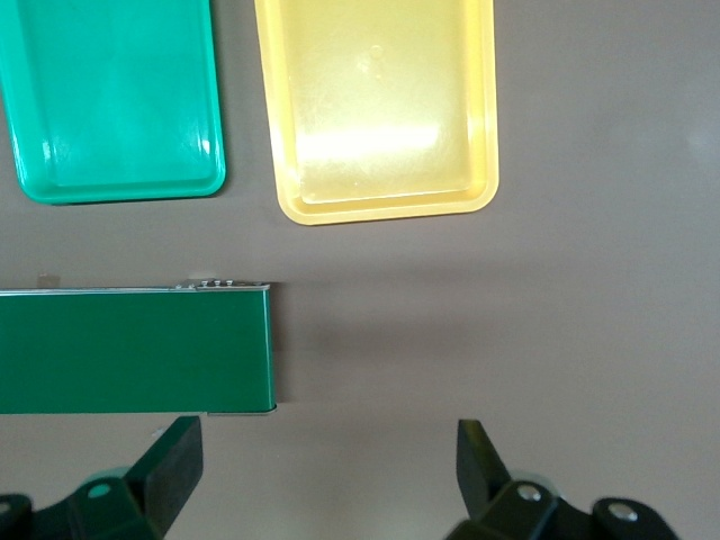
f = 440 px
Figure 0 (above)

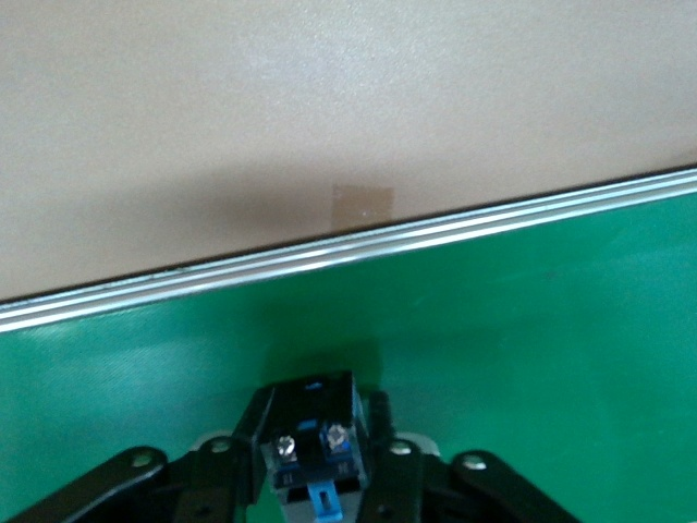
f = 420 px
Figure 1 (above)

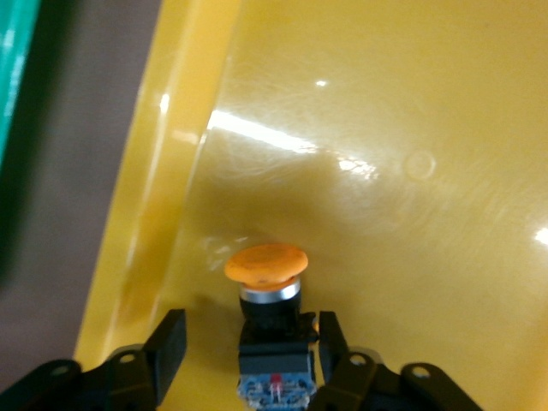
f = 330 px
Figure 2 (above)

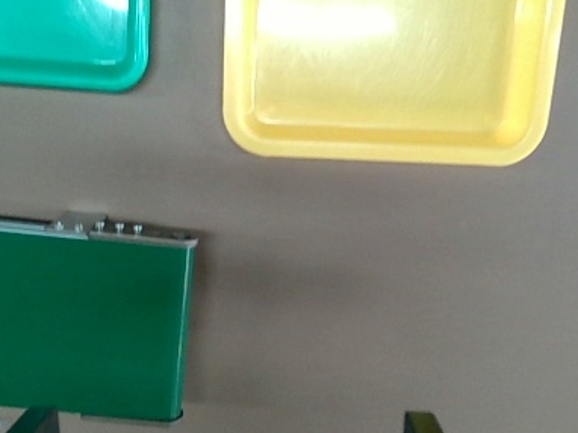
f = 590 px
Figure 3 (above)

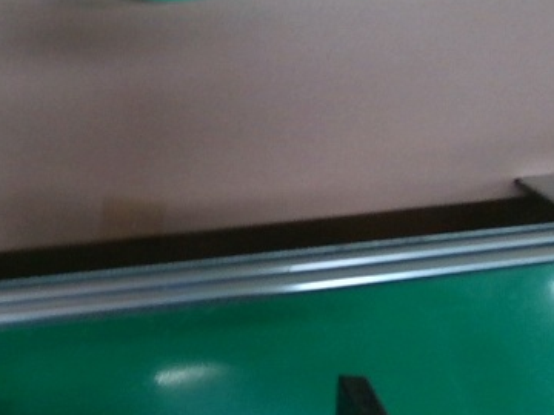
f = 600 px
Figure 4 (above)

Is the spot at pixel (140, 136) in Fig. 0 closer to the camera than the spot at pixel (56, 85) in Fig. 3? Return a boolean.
false

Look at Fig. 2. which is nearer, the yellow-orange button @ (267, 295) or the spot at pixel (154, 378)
spot at pixel (154, 378)

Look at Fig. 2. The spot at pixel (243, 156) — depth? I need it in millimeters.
168

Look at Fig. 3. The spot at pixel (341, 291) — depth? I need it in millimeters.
532

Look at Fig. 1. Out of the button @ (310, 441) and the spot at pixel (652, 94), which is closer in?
button @ (310, 441)

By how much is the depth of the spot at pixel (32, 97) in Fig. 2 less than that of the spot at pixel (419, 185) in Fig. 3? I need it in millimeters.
352

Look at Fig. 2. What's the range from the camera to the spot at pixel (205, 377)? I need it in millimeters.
184

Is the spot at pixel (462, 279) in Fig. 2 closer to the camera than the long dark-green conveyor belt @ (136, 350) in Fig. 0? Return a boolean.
true

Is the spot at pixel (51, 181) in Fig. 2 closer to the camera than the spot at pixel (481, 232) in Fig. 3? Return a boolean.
true

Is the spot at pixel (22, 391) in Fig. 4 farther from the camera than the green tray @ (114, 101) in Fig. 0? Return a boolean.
false

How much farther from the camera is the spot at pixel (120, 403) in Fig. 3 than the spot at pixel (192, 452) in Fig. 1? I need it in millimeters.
357

